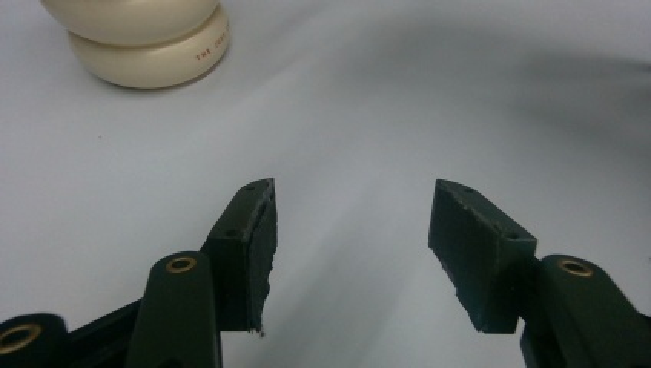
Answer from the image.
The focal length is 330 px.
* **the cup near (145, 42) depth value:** 19.4 centimetres
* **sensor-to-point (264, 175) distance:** 20.0 centimetres
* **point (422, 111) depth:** 24.0 centimetres
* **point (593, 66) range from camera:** 28.8 centimetres
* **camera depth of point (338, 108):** 23.5 centimetres
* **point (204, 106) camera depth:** 22.4 centimetres
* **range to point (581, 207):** 20.8 centimetres
